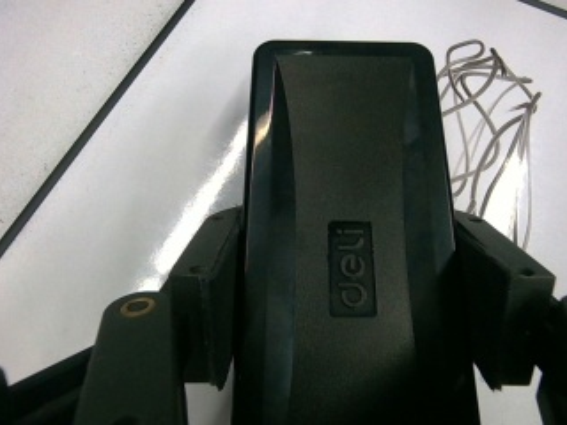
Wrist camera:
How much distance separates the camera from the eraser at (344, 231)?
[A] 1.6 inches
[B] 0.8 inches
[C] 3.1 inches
C
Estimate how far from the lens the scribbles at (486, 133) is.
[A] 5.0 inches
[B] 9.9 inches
A
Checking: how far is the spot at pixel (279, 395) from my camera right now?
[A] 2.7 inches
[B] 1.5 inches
A
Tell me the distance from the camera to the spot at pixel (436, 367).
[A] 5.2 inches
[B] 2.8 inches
B
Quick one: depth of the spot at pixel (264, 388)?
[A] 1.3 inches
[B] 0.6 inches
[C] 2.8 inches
C
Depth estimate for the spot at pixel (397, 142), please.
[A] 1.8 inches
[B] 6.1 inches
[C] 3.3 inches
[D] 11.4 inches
C
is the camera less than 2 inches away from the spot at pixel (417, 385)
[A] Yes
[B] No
B
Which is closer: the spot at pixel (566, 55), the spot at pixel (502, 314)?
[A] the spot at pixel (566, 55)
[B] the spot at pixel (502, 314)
B
